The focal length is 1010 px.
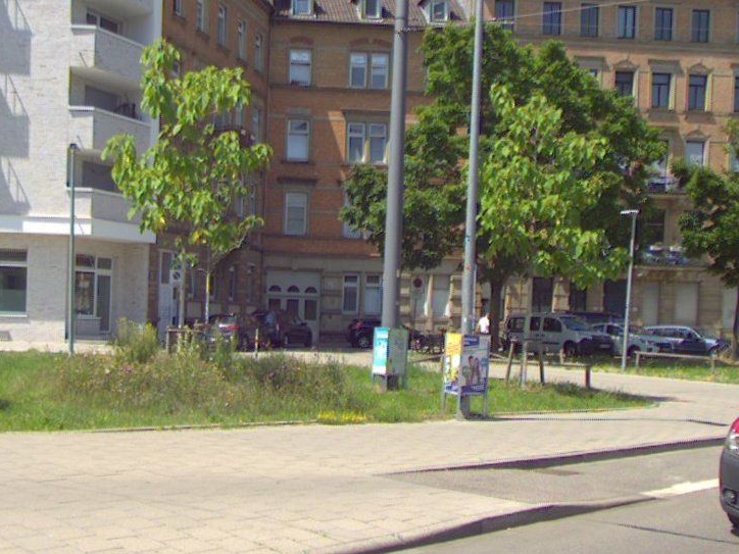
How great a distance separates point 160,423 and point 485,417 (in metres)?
5.80

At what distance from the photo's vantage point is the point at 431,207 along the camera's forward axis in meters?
34.7

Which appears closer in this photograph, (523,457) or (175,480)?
(175,480)

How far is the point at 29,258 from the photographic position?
34753 millimetres

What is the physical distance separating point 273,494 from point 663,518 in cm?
328

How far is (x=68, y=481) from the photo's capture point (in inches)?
316

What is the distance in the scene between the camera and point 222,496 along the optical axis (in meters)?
7.97

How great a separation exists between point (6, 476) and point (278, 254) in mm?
43625

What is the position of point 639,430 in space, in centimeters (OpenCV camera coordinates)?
(378, 214, 1547)

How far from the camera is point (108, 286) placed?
38.4 m

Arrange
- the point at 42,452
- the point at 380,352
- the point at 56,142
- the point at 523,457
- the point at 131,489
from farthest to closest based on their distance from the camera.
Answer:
the point at 56,142 > the point at 380,352 > the point at 523,457 > the point at 42,452 > the point at 131,489

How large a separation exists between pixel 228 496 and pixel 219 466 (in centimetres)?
146

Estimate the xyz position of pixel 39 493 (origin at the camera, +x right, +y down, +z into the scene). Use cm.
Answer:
(-251, 159, 737)

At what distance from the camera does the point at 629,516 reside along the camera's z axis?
9.00 meters

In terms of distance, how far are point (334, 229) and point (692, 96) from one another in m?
19.8

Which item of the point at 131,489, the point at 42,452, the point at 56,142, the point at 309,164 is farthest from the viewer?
the point at 309,164

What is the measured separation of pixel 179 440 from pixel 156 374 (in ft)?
11.0

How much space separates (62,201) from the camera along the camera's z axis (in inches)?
1362

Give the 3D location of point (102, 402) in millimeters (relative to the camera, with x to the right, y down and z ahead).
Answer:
(-3705, 1666, 13637)

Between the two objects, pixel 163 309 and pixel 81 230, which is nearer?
pixel 81 230

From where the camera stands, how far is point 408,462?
11.0 meters

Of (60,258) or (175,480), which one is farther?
(60,258)

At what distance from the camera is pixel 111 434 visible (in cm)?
1080
